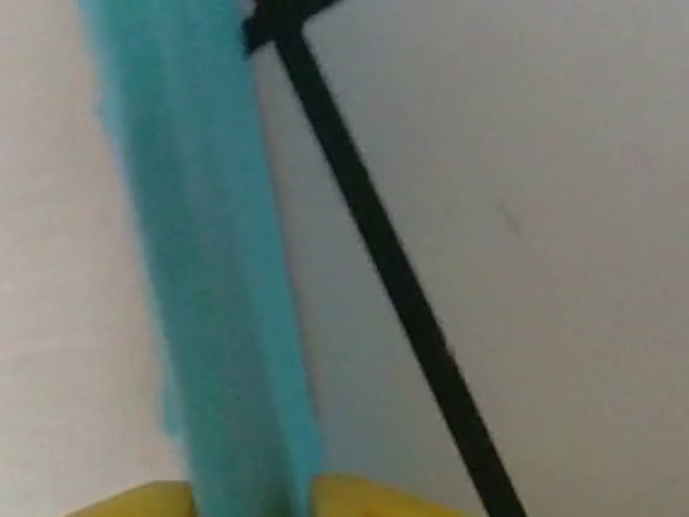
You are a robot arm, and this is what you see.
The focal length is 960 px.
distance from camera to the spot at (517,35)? 0.09 meters
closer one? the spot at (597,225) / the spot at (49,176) the spot at (597,225)
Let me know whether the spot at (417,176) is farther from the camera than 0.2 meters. no
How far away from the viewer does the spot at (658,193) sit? 0.09 meters
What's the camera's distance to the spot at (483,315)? 0.10 meters
